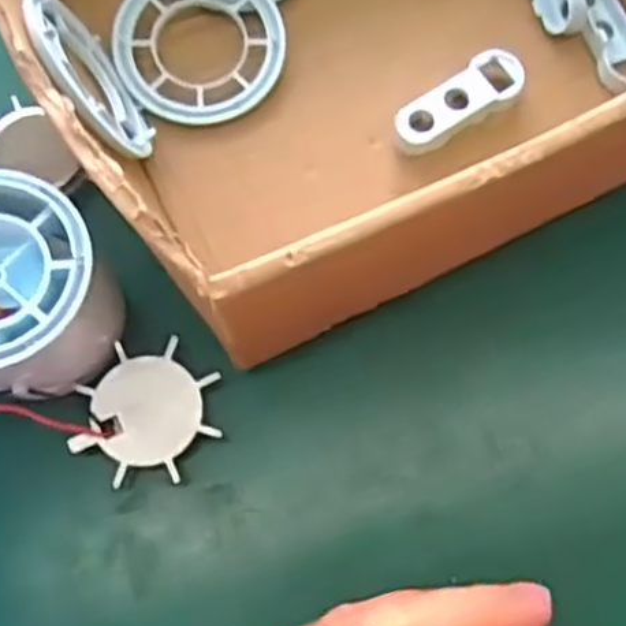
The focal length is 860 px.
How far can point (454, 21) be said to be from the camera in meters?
0.306

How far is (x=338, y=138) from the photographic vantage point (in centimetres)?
29.5

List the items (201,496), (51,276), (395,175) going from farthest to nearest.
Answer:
(395,175)
(201,496)
(51,276)

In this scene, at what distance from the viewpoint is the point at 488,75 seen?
0.946 feet

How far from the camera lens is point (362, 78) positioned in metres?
0.300

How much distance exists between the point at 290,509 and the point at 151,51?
6.34 inches

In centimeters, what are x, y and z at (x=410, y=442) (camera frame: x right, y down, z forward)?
(3.1, 4.0, 26.8)

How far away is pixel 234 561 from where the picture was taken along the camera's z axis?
262 mm

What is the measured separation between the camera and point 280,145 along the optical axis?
0.969ft

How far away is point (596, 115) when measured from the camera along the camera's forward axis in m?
0.218

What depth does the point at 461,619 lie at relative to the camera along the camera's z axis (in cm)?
21.0

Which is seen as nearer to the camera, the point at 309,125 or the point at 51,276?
the point at 51,276

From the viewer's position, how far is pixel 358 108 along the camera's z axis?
298mm

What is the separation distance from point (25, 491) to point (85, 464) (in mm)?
19

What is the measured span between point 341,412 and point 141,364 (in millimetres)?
63

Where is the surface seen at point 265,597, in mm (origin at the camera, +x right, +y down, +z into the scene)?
(-14, 85, 262)

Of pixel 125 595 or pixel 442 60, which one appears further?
pixel 442 60

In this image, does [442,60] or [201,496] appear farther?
[442,60]

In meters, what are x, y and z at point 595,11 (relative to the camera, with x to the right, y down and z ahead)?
(0.104, -0.111, 0.308)

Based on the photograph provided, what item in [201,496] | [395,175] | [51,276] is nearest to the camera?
[51,276]

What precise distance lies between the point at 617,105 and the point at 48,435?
18.6 centimetres

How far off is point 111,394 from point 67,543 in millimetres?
45

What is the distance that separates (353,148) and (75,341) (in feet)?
0.363
